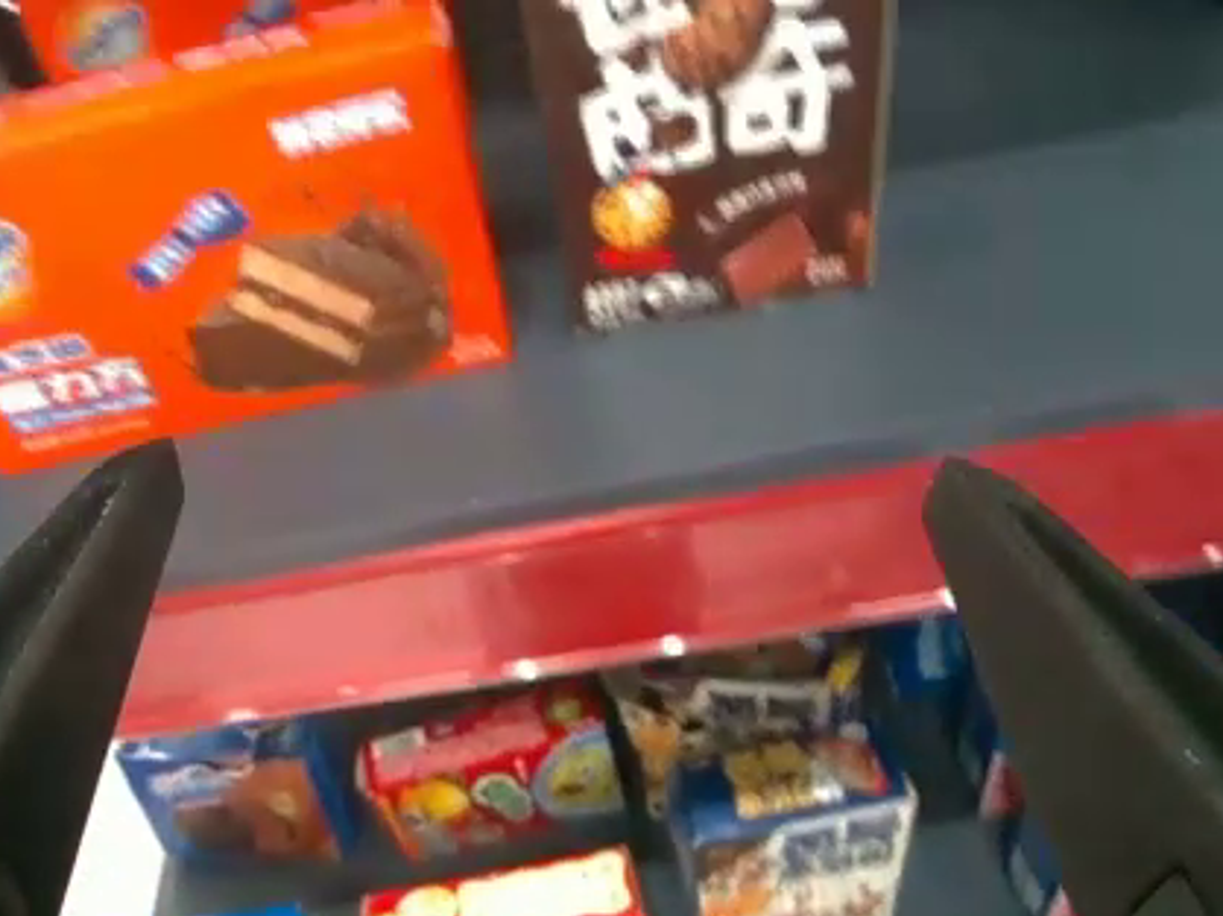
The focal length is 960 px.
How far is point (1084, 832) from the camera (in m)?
0.09
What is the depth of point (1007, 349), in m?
0.25
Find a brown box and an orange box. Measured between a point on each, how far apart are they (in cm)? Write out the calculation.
Brown box: at (715, 98), depth ≈ 23.7 cm
Orange box: at (162, 250), depth ≈ 25.2 cm
Difference in the image plane ≈ 14.7 cm
Depth difference = 25.2 − 23.7 = 1.5 cm
Distance = √(difference in the image plane² + depth difference²) = √(14.7² + 1.5²) = 14.8 cm
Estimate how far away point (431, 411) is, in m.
0.27
